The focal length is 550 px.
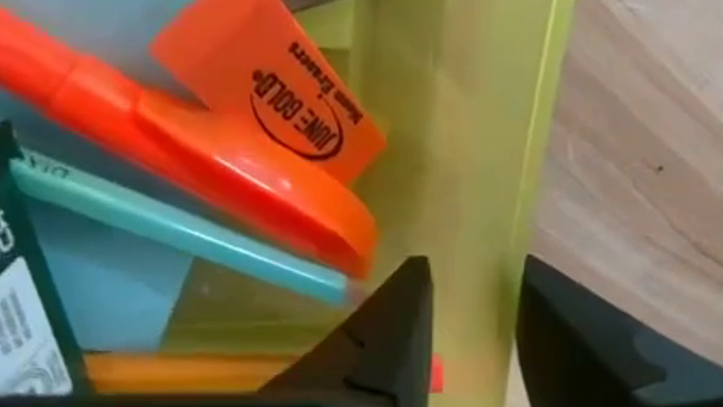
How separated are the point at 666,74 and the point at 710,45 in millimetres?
13

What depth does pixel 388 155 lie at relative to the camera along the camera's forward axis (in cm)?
12.5

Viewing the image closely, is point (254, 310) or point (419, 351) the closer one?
point (419, 351)

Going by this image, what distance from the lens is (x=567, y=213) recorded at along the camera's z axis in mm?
136

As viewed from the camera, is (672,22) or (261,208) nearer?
(261,208)

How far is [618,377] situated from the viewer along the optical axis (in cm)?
5.9

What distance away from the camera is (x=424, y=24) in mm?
118

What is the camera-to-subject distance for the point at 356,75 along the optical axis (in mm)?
118

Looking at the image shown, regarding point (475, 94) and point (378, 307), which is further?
point (475, 94)

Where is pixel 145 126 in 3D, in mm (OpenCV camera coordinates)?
(-32, -11, 85)

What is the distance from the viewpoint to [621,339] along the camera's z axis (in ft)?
0.221

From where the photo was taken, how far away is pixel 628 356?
6.3 cm

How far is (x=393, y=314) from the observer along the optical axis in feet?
0.259

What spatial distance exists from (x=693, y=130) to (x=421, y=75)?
2.88 inches

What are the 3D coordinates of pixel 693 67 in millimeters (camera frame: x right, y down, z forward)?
(82, -34, 126)

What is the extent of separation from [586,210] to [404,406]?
0.090 m

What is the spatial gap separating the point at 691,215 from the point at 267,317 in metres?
0.114

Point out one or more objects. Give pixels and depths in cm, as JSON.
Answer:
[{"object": "orange pen", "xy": [126, 114], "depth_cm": 8.5}]
